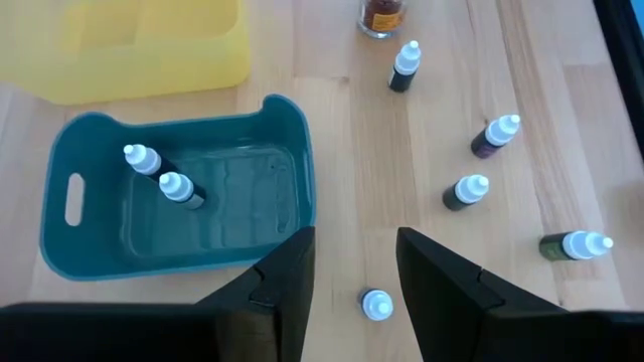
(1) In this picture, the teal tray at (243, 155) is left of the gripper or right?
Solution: left
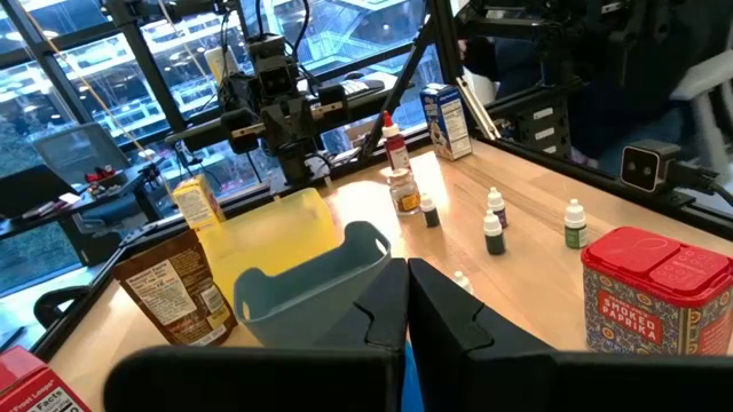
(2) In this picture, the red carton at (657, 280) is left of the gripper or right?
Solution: right
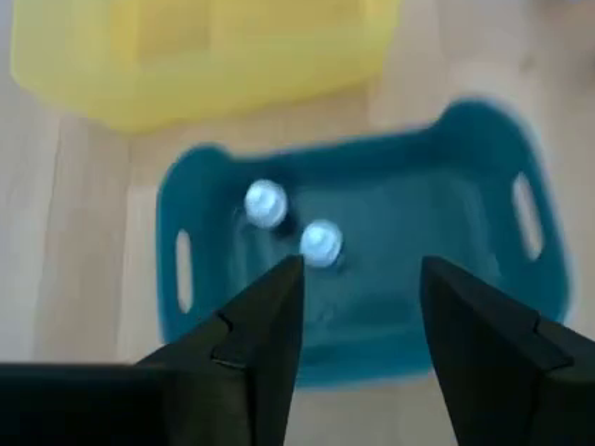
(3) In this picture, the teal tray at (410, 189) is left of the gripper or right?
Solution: right
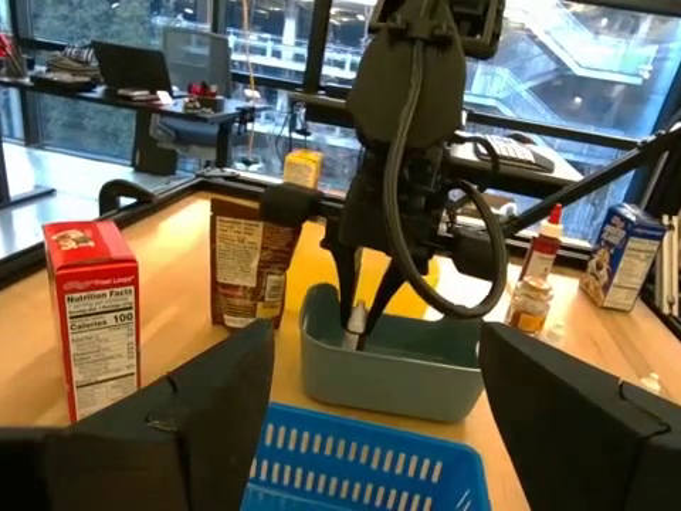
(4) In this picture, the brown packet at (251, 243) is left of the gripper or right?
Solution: left
